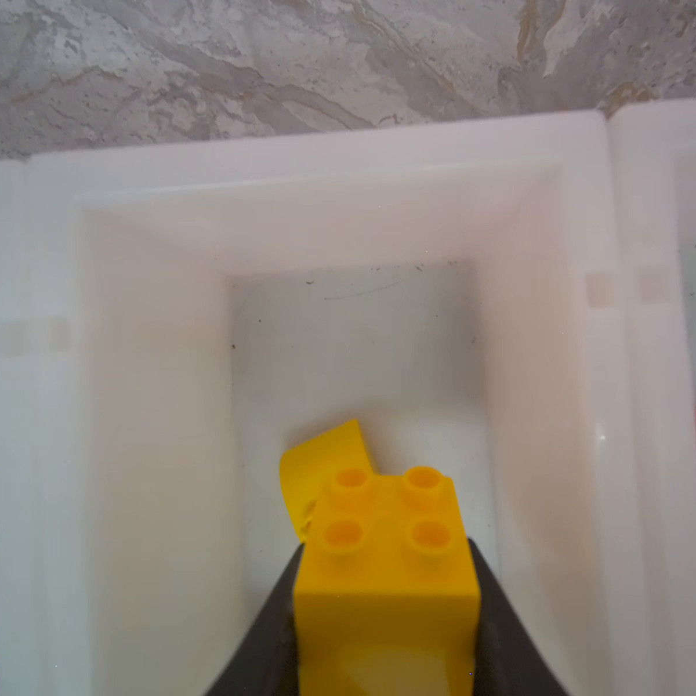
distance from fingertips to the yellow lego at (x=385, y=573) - 3 centimetres
